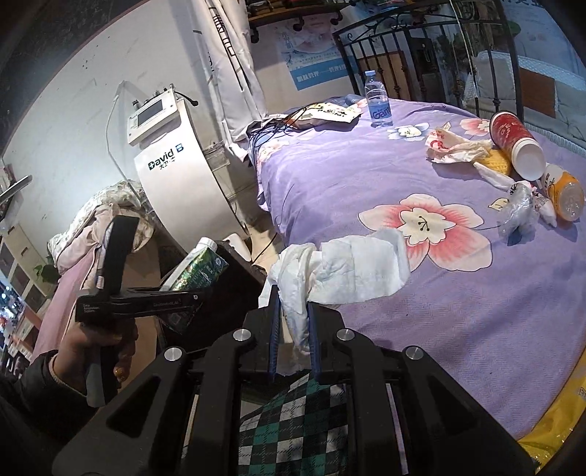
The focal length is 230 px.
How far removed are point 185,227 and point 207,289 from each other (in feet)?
2.914

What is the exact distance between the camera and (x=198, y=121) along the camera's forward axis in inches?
46.88

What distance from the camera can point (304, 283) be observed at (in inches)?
4.44

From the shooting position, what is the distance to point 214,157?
1.024 meters

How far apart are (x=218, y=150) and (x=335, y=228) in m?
0.959

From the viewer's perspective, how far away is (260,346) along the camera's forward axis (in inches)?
2.93

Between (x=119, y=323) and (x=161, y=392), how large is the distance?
17.4 cm

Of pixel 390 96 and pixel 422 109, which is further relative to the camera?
pixel 390 96

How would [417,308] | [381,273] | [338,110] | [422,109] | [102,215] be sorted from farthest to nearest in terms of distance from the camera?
1. [102,215]
2. [338,110]
3. [422,109]
4. [417,308]
5. [381,273]

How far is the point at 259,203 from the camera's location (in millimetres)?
767

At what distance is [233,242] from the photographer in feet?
3.881

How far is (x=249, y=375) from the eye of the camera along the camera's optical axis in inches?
2.46

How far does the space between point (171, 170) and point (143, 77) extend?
777 millimetres

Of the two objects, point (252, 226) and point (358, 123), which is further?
point (252, 226)

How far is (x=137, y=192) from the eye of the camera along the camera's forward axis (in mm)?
1005

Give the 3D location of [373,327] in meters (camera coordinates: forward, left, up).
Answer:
(0.177, -0.069, -0.078)

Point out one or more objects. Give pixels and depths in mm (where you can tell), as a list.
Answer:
- orange bottle [564,190]
- black iron headboard [421,44]
- yellow packet [549,432]
- water bottle [377,99]
- crumpled white tissue [348,264]: 123 mm
- red paper cup [516,143]

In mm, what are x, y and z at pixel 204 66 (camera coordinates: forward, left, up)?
(880, 478, 909)
